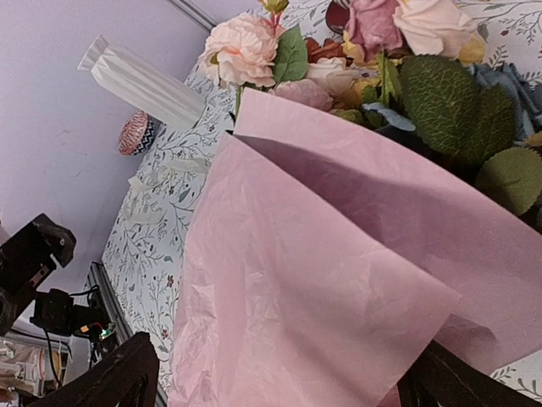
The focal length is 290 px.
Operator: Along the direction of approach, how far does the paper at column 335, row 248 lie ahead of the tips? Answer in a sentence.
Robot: For the fingertips to be even with the paper at column 335, row 248, the arm must advance 2.6 centimeters.
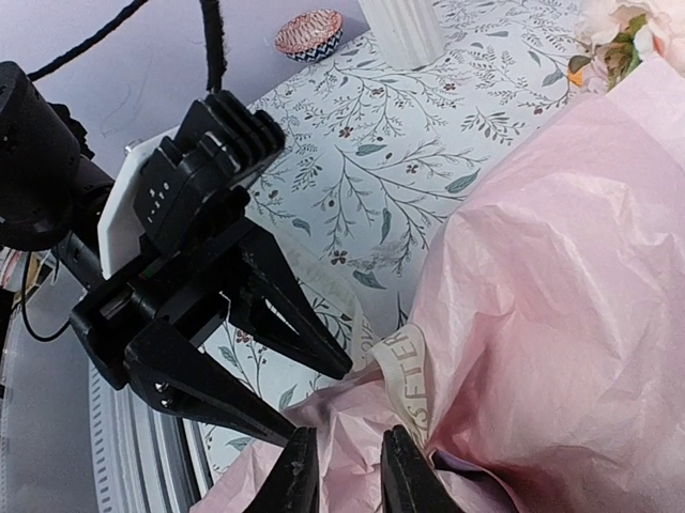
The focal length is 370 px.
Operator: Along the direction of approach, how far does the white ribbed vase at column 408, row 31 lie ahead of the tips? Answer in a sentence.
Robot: For the fingertips to be even with the white ribbed vase at column 408, row 31, the arm must advance 37.6 centimeters.
